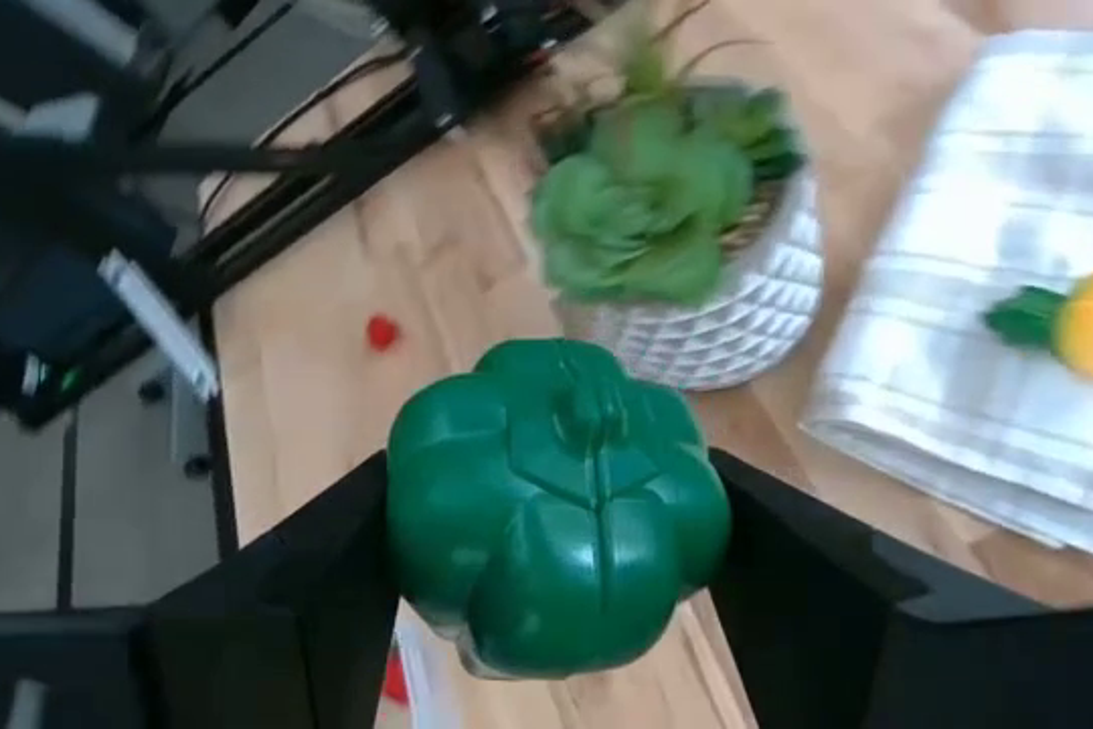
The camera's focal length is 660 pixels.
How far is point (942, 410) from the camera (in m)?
0.316
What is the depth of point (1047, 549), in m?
0.296
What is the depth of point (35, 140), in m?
0.505
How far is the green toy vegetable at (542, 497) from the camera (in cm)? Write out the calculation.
Real size ≈ 4.2 cm
Opposite edges: (432, 388), (667, 622)
Size in pixels = √((667 - 432)² + (622 - 388)²) = 332 px
Distance = focal length × real size / size in pixels = 660 × 4.2 / 332 = 8.3 cm
